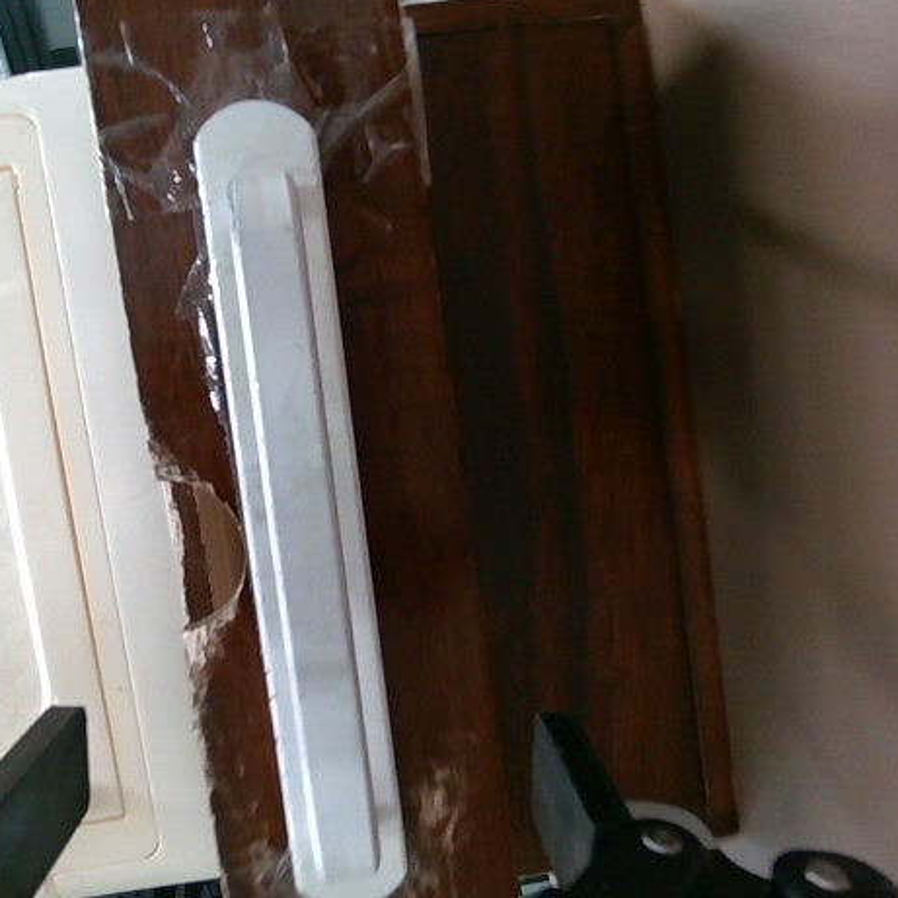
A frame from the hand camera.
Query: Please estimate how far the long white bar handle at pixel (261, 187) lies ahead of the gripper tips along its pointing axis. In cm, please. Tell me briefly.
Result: 2.6 centimetres.
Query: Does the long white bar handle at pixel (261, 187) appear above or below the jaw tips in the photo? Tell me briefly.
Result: The long white bar handle at pixel (261, 187) appears above the jaw tips in the photo.
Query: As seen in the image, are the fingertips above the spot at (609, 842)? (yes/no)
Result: Yes.
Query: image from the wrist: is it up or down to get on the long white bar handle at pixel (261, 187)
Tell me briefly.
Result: Up from the camera's view.
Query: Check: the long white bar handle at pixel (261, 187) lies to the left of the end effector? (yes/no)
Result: Yes
